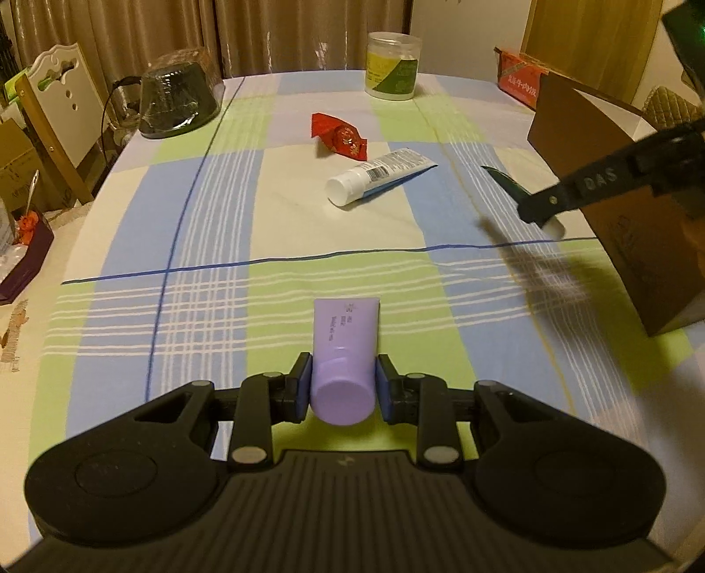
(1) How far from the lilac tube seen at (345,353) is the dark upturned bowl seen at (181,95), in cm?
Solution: approx 40.8 cm
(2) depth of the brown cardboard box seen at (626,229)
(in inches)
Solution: The camera is 9.5 in from the brown cardboard box seen at (626,229).
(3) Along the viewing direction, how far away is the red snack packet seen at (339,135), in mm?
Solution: Around 327 mm.
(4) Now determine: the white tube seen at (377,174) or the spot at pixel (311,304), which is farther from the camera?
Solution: It would be the white tube seen at (377,174).
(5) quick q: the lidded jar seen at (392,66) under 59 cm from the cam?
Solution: yes
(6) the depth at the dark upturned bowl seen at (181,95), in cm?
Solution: 34.2 cm from the camera.
